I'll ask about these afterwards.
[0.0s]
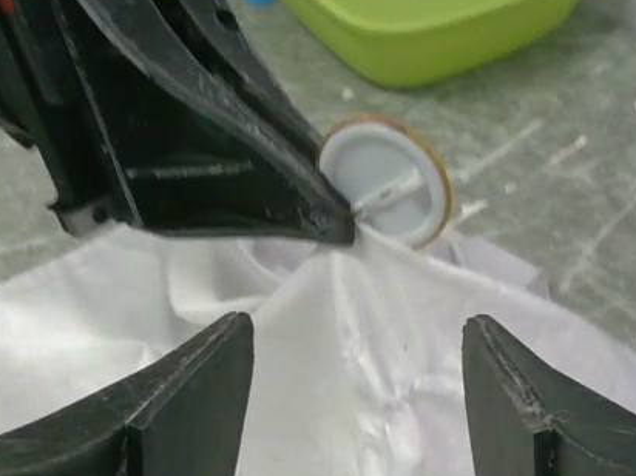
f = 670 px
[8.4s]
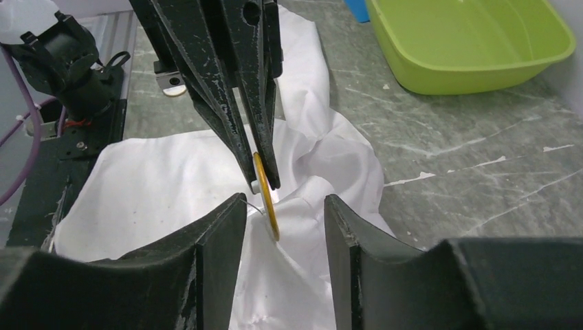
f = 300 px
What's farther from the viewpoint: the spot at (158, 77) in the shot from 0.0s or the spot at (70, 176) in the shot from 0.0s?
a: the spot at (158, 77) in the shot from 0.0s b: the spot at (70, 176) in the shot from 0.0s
b: the spot at (70, 176) in the shot from 0.0s
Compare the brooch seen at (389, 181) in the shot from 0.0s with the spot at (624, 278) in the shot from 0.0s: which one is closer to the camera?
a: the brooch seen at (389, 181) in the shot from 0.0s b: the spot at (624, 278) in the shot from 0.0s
a: the brooch seen at (389, 181) in the shot from 0.0s
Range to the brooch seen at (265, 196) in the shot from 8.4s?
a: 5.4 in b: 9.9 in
a: 5.4 in
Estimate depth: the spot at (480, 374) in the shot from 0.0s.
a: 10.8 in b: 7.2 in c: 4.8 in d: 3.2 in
c: 4.8 in
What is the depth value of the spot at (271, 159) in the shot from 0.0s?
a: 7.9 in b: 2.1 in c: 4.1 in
a: 7.9 in
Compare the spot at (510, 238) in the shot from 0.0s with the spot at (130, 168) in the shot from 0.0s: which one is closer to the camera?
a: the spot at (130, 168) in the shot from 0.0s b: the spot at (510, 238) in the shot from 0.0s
a: the spot at (130, 168) in the shot from 0.0s
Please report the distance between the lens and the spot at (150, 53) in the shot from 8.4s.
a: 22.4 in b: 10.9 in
a: 22.4 in
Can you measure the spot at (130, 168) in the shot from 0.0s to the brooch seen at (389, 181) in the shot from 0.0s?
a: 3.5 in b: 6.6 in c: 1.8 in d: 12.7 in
a: 3.5 in
